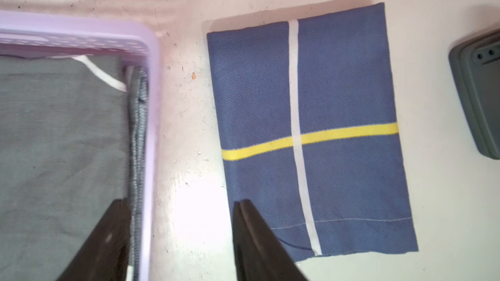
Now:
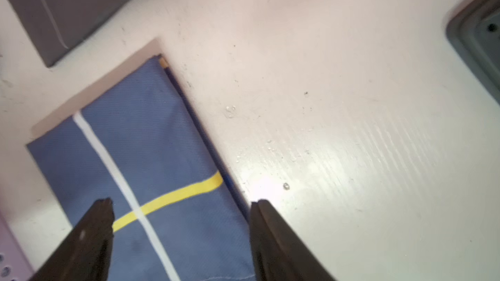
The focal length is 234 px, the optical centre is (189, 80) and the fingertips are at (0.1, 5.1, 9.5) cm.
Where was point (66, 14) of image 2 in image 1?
out of view
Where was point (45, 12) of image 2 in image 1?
out of view
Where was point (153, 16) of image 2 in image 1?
out of view
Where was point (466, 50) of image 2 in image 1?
[459, 68]
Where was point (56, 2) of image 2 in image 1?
out of view
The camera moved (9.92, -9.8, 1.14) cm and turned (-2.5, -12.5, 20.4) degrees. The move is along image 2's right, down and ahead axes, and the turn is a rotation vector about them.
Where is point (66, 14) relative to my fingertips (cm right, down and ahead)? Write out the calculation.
Same point in image 1: out of view, so can't triangulate
Depth by eye ≈ 21.0 cm
Right of the camera ≈ -11.0 cm
Down from the camera ≈ -5.6 cm
From the fingertips = (right, down, depth) − fingertips = (-11.0, -5.6, 21.0) − (0.1, 5.1, 9.5) = (-11.1, -10.7, 11.5) cm
Would the fingertips close on that exact spot? no
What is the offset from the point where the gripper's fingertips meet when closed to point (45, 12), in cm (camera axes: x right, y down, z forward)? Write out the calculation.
Same point in image 1: out of view, so can't triangulate
Depth by eye ≈ 21.6 cm
Right of the camera ≈ -13.3 cm
Down from the camera ≈ -5.9 cm
From the fingertips = (right, down, depth) − fingertips = (-13.3, -5.9, 21.6) − (0.1, 5.1, 9.5) = (-13.4, -11.0, 12.1) cm
Would the fingertips close on that exact spot? no
